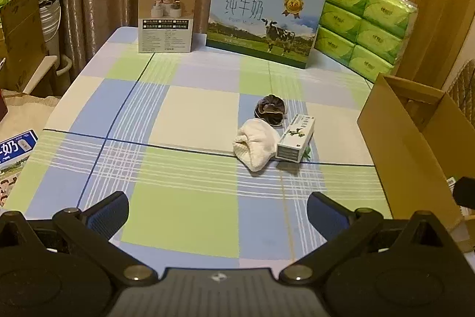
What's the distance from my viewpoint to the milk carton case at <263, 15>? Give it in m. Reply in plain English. Relative to the camera, the milk carton case at <263, 15> sits at a depth of 0.615 metres.
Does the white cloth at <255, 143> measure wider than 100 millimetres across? no
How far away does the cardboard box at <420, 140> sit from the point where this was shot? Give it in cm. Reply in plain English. The z-distance from the camera to the cardboard box at <420, 140> is 32.2 centimetres.
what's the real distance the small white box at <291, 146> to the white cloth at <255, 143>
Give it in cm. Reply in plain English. The 3D distance between the small white box at <291, 146> and the white cloth at <255, 143> comes to 5.5 centimetres.
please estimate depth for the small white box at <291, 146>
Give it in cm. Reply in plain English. The camera is separated from the small white box at <291, 146> by 39.0 centimetres.
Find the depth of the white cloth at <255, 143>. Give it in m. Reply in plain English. The distance from the camera to the white cloth at <255, 143> is 0.404 metres.
